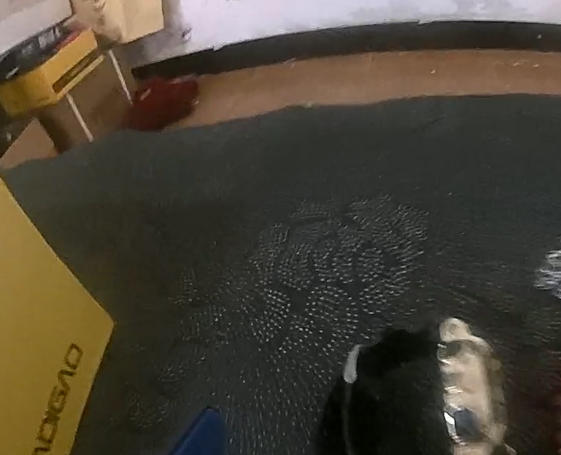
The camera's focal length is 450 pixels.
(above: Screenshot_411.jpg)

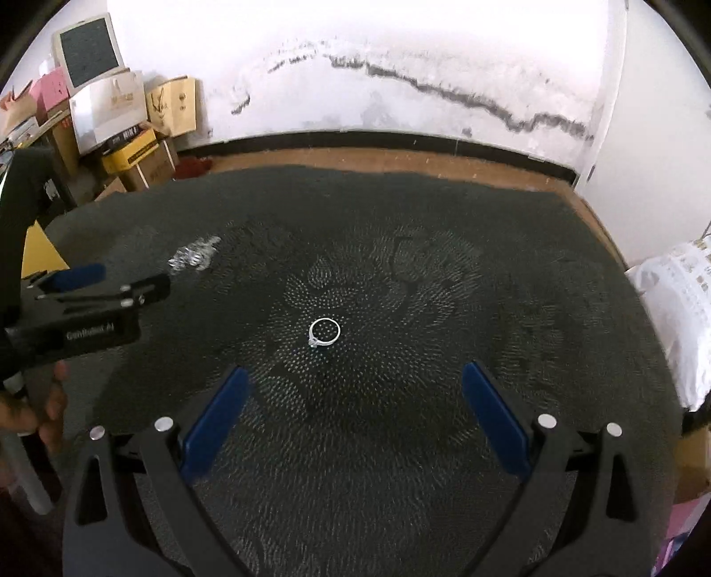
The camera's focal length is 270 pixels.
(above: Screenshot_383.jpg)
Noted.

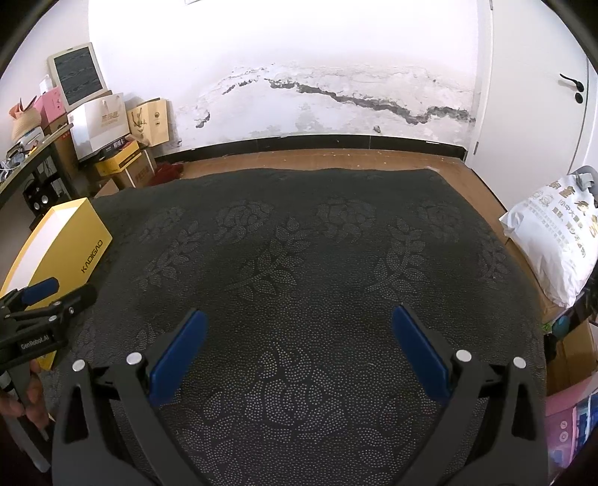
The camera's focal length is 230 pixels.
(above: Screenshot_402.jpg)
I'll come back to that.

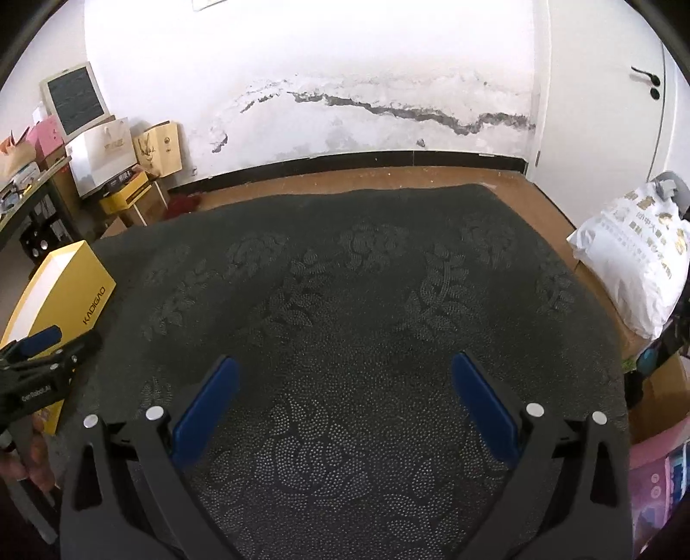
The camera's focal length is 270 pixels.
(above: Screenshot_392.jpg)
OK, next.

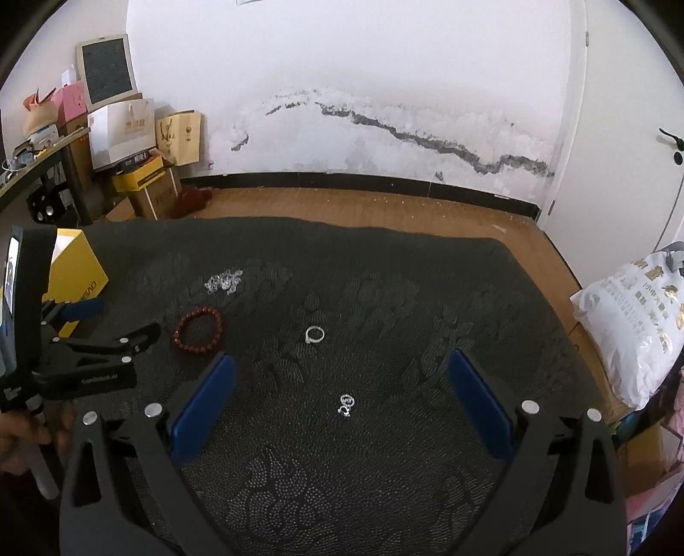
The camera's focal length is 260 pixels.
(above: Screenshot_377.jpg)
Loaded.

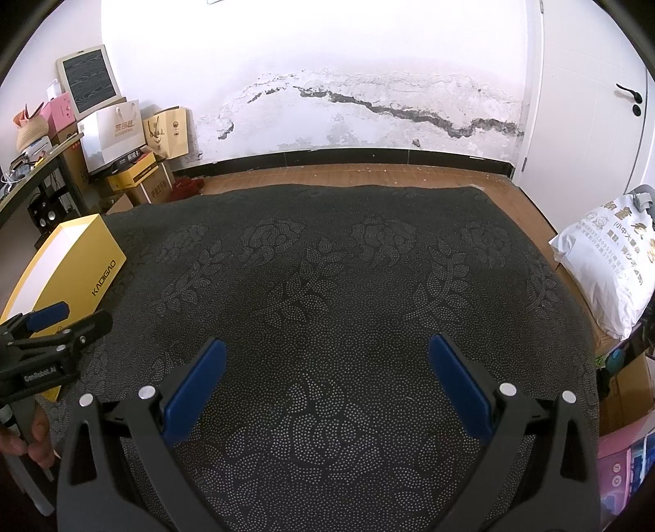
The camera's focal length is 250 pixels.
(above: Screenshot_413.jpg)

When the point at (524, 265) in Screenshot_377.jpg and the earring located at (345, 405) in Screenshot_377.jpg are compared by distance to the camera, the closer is the earring located at (345, 405) in Screenshot_377.jpg.
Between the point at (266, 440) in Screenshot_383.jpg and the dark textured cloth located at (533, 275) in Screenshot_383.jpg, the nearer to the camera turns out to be the point at (266, 440) in Screenshot_383.jpg.
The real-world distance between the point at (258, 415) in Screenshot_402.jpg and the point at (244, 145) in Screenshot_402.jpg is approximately 1618mm.
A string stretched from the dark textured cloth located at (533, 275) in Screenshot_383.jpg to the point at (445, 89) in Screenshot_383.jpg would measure 1270mm.
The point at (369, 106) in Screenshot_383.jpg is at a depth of 1123mm.
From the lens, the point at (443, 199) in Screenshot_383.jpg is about 261mm away.
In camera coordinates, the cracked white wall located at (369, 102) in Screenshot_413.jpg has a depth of 1205mm.
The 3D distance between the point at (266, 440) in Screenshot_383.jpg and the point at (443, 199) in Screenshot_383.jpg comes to 261mm.
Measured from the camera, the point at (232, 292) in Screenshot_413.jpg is 286mm away.
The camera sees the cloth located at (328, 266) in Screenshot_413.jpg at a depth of 304mm.
